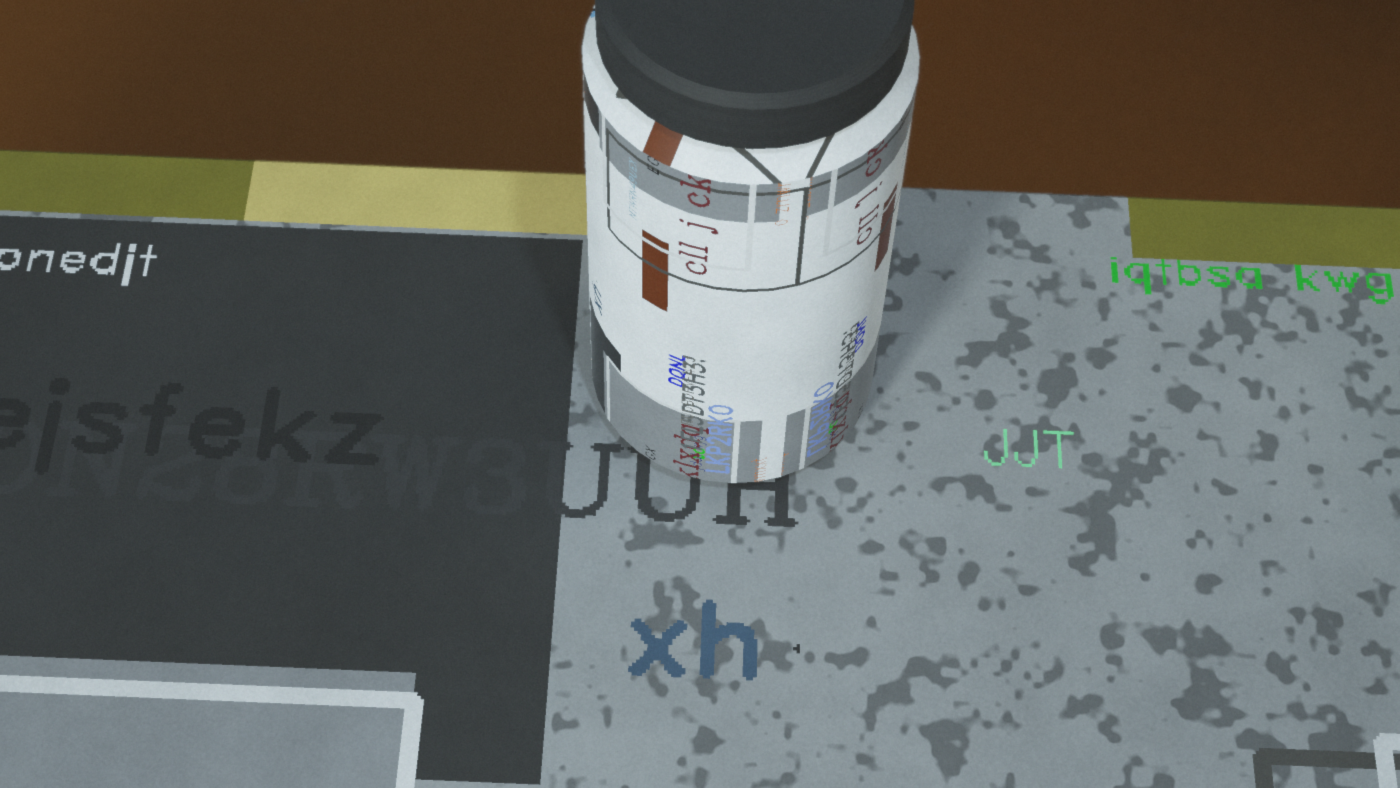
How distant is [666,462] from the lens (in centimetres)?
51.9

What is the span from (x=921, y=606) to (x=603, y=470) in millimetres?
77

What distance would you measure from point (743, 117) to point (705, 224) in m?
0.030

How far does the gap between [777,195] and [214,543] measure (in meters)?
0.160

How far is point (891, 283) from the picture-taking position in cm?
55.7

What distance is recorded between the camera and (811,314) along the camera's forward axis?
471 mm

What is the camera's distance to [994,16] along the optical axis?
1.529 meters

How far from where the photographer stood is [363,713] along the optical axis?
0.493 m

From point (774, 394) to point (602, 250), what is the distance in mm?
48

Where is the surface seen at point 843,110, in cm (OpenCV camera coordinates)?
(2.6, -5.1, 42.5)

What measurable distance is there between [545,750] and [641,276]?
0.334ft

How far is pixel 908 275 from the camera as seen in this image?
559 millimetres

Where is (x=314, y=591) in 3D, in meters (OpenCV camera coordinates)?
(-0.083, 0.043, 0.509)

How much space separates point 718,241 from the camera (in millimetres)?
446

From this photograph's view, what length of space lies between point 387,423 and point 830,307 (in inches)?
4.57

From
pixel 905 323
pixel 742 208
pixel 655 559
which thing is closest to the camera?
pixel 742 208

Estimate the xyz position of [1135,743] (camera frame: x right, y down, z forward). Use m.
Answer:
(0.091, 0.073, 0.493)

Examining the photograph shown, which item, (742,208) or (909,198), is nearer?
(742,208)

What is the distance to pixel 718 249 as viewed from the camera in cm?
44.8

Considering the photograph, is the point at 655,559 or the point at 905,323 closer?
the point at 655,559

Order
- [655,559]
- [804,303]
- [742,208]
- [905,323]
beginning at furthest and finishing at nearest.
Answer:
[905,323]
[655,559]
[804,303]
[742,208]

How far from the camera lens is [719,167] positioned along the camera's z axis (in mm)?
431

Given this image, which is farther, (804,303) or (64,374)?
(64,374)
